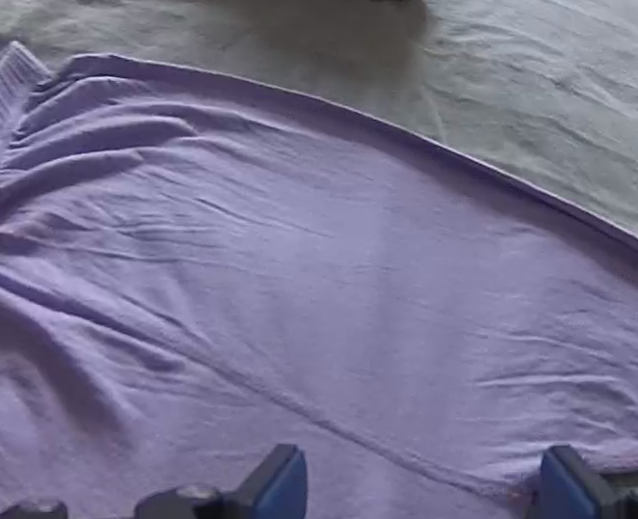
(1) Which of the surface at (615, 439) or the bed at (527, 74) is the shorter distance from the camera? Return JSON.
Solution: {"value": "surface at (615, 439)"}
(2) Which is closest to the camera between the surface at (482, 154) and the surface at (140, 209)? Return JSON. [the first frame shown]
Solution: {"value": "surface at (140, 209)"}
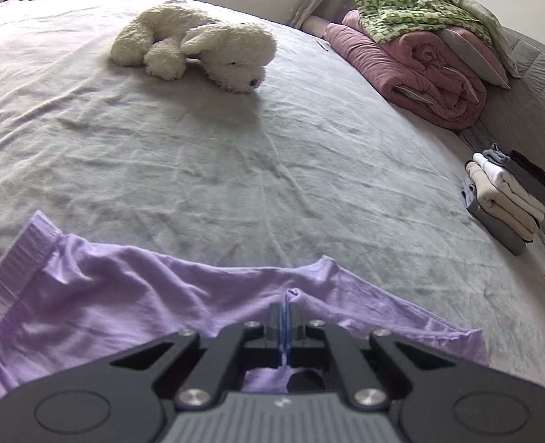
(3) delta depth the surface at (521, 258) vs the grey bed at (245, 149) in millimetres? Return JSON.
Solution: {"value_mm": 188}
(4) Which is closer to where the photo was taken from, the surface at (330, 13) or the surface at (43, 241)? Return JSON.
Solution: {"value": "surface at (43, 241)"}
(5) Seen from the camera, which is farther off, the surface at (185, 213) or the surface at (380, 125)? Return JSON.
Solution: {"value": "surface at (380, 125)"}
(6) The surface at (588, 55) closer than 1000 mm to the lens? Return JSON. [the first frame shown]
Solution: {"value": true}
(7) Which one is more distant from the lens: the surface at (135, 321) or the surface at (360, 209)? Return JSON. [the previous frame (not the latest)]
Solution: {"value": "surface at (360, 209)"}
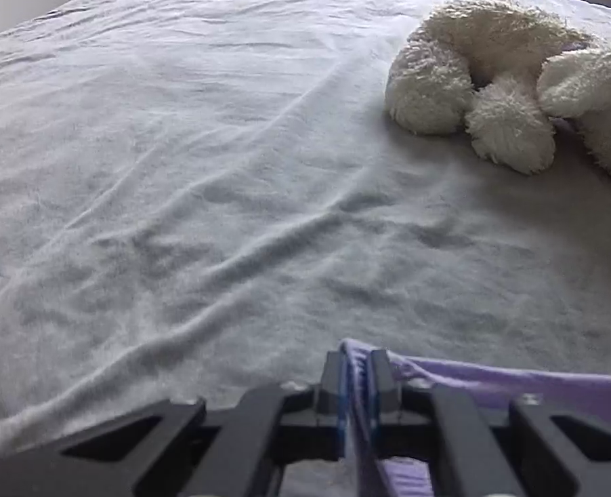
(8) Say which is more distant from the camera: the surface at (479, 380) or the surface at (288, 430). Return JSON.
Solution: {"value": "surface at (479, 380)"}
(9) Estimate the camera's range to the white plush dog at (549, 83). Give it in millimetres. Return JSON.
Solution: {"value_mm": 341}
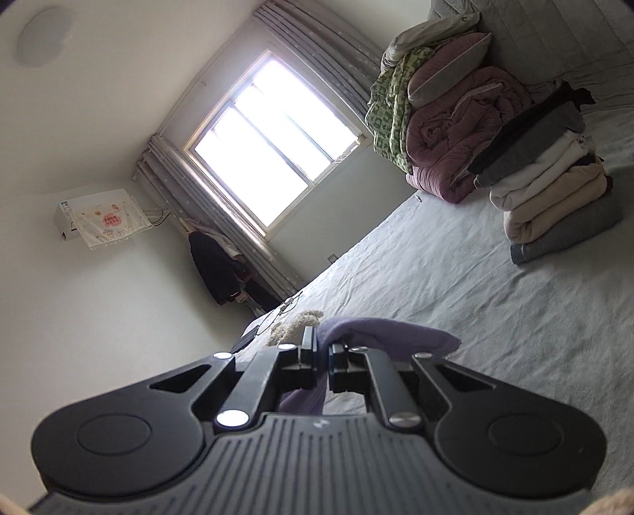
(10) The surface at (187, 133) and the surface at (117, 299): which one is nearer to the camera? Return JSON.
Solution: {"value": "surface at (117, 299)"}
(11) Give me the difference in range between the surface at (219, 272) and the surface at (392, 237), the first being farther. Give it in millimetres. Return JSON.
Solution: {"value_mm": 1539}
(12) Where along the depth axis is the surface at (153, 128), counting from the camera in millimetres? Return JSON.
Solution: {"value_mm": 2539}
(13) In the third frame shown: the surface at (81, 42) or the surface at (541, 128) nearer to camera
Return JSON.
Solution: {"value": "surface at (541, 128)"}
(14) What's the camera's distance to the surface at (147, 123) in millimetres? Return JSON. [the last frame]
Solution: {"value_mm": 2378}
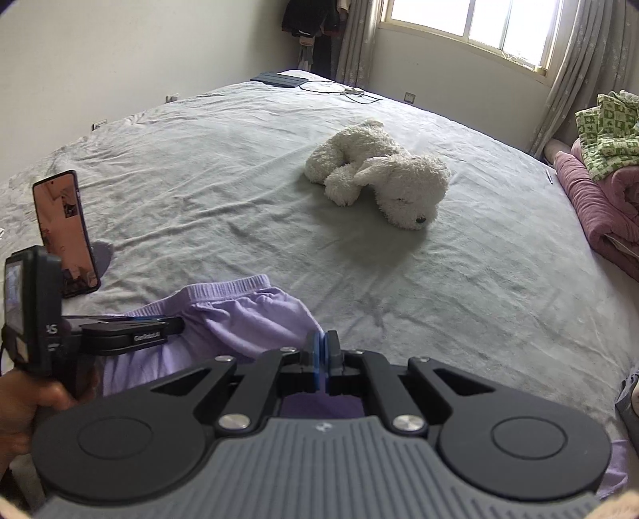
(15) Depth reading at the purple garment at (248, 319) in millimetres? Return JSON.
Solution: {"value_mm": 258}
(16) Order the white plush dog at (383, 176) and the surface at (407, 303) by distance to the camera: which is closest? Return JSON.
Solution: {"value": "surface at (407, 303)"}
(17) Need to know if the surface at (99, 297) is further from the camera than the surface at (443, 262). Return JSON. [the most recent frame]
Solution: {"value": false}
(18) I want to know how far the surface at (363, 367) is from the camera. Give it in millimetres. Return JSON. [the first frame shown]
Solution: {"value_mm": 258}
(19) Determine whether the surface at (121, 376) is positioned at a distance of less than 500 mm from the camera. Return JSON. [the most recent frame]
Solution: {"value": true}
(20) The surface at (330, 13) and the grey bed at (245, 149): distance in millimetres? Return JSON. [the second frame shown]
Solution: {"value_mm": 2239}
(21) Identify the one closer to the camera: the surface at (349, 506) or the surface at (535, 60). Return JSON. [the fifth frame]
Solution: {"value": "surface at (349, 506)"}
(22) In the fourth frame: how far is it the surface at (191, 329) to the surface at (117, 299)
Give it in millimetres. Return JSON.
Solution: {"value_mm": 714}
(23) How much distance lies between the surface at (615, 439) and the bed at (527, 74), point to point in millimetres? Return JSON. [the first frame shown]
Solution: {"value_mm": 290}
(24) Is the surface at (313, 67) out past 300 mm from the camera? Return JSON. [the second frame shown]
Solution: {"value": true}
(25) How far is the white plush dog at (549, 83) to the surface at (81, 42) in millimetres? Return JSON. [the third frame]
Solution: {"value_mm": 638}
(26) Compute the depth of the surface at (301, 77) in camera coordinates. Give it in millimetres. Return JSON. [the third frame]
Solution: {"value_mm": 493}
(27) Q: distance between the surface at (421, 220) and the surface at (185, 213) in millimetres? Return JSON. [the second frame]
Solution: {"value_mm": 343}
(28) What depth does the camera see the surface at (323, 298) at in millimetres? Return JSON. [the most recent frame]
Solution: {"value_mm": 363}
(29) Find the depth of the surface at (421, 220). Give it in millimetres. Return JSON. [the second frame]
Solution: {"value_mm": 415}
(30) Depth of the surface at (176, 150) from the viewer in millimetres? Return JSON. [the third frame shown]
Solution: {"value_mm": 374}
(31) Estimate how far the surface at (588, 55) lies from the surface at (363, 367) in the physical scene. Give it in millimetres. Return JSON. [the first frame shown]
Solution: {"value_mm": 403}
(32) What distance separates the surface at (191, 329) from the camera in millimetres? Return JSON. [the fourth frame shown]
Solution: {"value_mm": 2363}
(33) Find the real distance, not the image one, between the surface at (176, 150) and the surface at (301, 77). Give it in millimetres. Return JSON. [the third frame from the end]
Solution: {"value_mm": 180}
